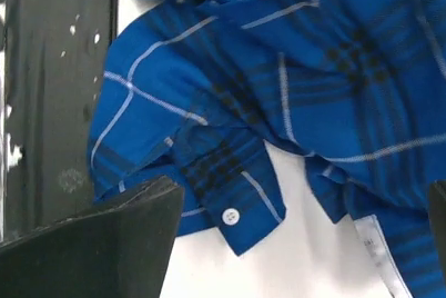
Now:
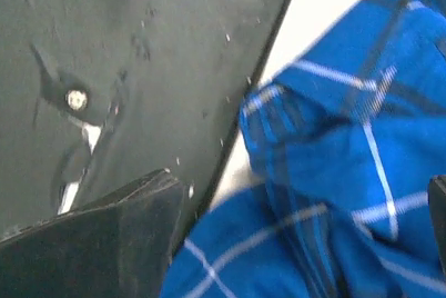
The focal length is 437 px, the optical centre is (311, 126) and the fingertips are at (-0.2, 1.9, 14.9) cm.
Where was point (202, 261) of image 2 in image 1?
[120, 81]
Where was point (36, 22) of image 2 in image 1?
out of view
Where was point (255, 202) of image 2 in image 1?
[145, 26]
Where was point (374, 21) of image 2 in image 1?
out of view
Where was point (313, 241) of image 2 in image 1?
[201, 43]
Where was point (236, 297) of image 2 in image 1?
[152, 95]
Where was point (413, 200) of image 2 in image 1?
out of view
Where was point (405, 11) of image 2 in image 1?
out of view
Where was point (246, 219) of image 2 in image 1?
[142, 39]
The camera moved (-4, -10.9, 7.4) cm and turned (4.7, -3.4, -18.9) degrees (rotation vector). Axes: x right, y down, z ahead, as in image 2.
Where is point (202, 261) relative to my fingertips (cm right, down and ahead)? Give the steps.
Match in image 1: (120, 81)
Lens distortion: small
With the camera's turn undone = (120, 81) rotated by (-4.7, 3.4, 18.9) degrees = (170, 64)
Shift in y = 64 - 261 = -197 px
Pixels from centre = 64 - 126 = -62 px
Depth = (focal length * move down - pixels from centre * move ahead) / shift = (437 * (-10.9) - (-62) * 7.4) / (-197) = (-4763.3 - (-458.8)) / (-197) = -4304.5 / (-197) = 21.9 cm
Right of the camera = (x - centre x) * depth / focal length = (202 - 311) * 21.9 / 437 = -5.5 cm
Down from the camera = (y - centre y) * depth / focal length = (261 - 126) * 21.9 / 437 = 6.8 cm
Offset = (right, down, depth) - fingertips = (-5.5, 6.8, 21.9) - (-0.2, 1.9, 14.9) = (-5.3, 4.9, 7.0) cm
Between the fingers? no
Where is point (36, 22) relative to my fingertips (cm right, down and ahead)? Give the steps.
Match in image 1: out of view, so can't triangulate
Depth ≈ 19.9 cm
Right of the camera ≈ -12.7 cm
Down from the camera ≈ -4.8 cm
Offset = (right, down, depth) - fingertips = (-12.7, -4.8, 19.9) - (-0.2, 1.9, 14.9) = (-12.5, -6.7, 5.0) cm
Between the fingers? no
